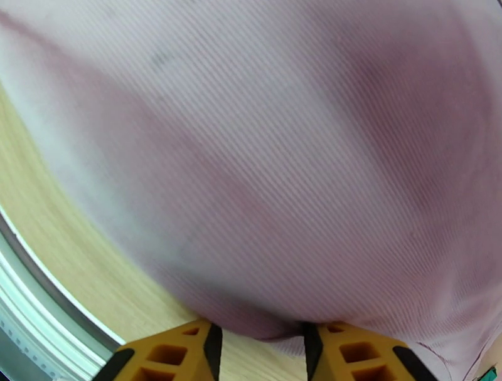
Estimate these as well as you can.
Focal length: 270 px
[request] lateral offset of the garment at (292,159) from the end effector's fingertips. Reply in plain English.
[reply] 0.6 centimeters to the right, roughly.
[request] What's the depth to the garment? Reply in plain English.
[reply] 7.2 centimeters.
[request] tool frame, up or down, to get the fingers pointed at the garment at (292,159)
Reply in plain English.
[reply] Move up.
